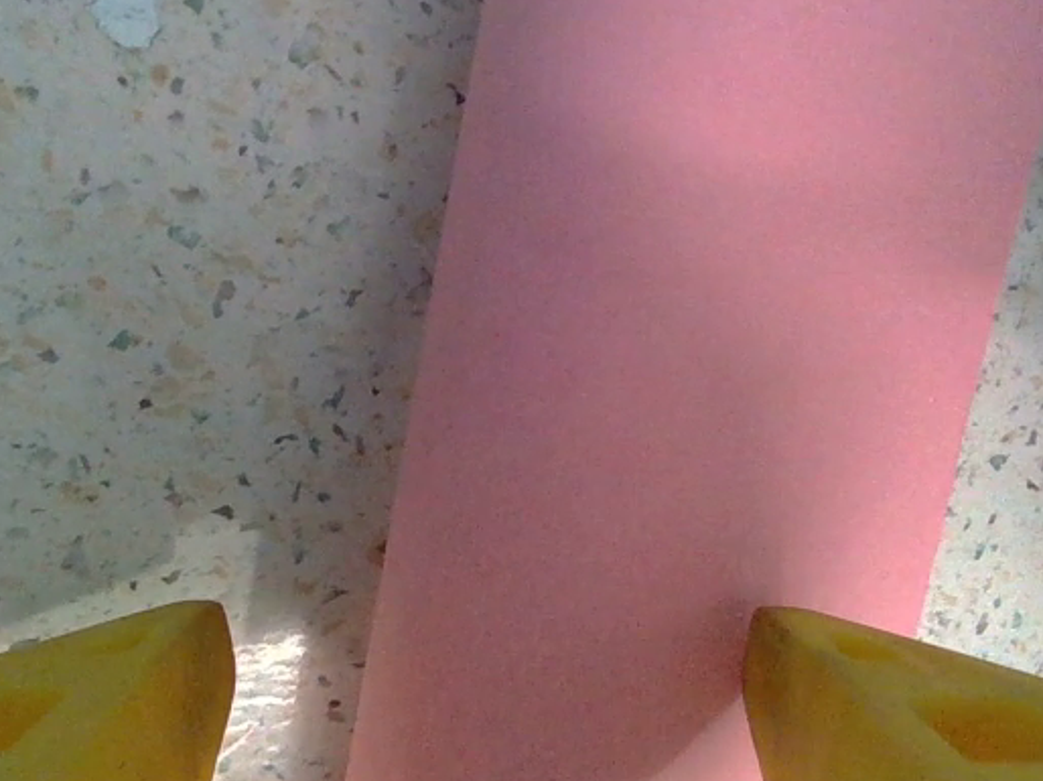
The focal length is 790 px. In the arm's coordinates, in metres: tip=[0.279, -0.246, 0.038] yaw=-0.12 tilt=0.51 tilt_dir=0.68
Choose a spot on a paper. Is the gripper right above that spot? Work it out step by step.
Paper: pixel (719, 341)
Going straight down, the gripper lands at: (485, 650)
Error right in the image ≈ 0.024 m
Error up in the image ≈ 0.036 m
Image right, in the arm's axes = (cos(yaw), sin(yaw)) = (cos(-0.12), sin(-0.12)) = (0.993, -0.120)
Image up, in the arm's axes = (-sin(yaw), cos(yaw)) = (0.120, 0.993)
Move = error right × image right + error up × image up = 0.024 × (0.993, -0.120) + 0.036 × (0.120, 0.993) = (0.028, 0.033) m
Target = tip + move = (0.279, -0.246) + (0.028, 0.033) = (0.307, -0.213) m
Length of the move = √(0.028² + 0.033²) = 0.043 m
Lined up (within 0.02 m)? 0.043 ≥ 0.02, so no
